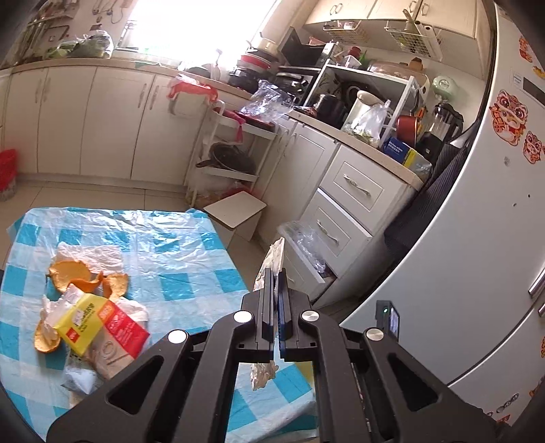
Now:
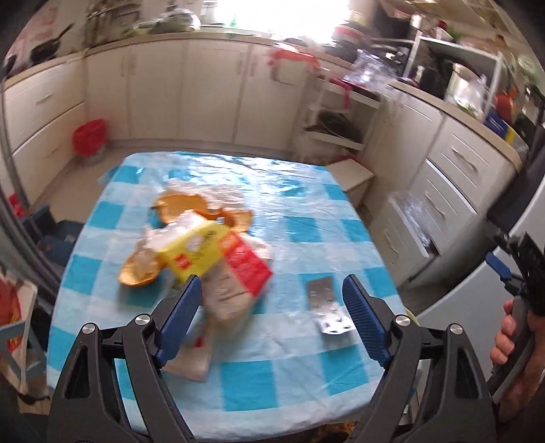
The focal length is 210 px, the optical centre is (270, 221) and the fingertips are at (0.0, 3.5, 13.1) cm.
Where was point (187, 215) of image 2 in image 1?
[70, 290]
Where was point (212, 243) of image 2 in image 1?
[92, 315]
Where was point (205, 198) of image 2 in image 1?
[88, 262]
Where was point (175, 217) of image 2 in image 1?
[65, 285]
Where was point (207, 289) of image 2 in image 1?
[96, 355]
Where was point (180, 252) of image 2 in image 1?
[69, 327]
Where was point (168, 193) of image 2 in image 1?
[59, 259]
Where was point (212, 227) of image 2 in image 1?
[91, 300]
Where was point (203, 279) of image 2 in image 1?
[90, 348]
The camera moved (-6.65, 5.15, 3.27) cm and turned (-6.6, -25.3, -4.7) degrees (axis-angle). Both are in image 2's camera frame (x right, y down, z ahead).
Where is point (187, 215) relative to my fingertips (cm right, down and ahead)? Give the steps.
In image 1: (70, 290)
Lens distortion: too large to triangulate
Depth ≈ 22.8 cm
Right of the camera ≈ -9.6 cm
Down from the camera ≈ -0.7 cm
From the fingertips = (right, down, depth) − fingertips = (-9.6, -0.7, 22.8) − (0.0, 3.5, 13.1) = (-9.6, -4.2, 9.7) cm
Between the fingers? no
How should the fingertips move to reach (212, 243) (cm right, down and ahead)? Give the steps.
In image 1: (92, 315)
Lens distortion: too large to triangulate
Depth ≈ 22.1 cm
Right of the camera ≈ -6.4 cm
Down from the camera ≈ 2.3 cm
From the fingertips = (right, down, depth) − fingertips = (-6.4, 2.3, 22.1) − (0.0, 3.5, 13.1) = (-6.4, -1.2, 9.0) cm
Between the fingers? no
